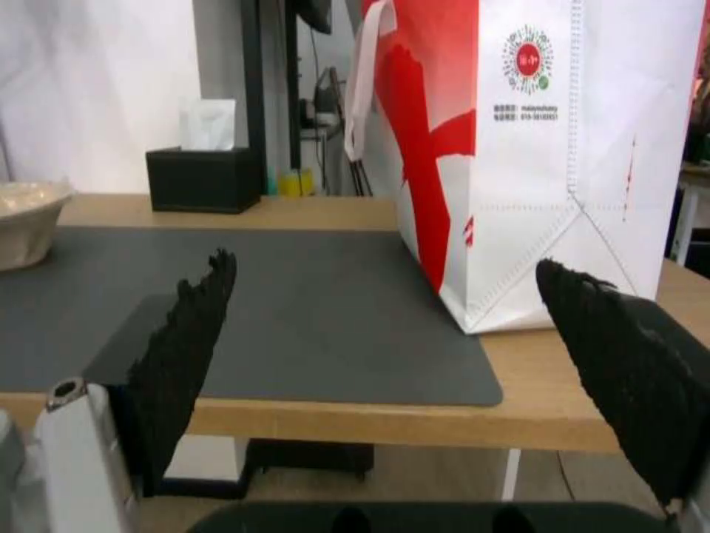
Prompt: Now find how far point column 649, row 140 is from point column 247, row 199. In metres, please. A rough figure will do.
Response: 0.67

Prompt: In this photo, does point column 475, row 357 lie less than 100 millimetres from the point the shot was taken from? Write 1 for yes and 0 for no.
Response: 0

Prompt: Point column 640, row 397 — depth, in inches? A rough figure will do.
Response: 3

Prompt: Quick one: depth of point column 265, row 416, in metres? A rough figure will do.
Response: 0.28

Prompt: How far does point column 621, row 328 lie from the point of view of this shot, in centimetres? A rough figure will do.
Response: 9

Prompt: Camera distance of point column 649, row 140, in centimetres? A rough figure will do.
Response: 32

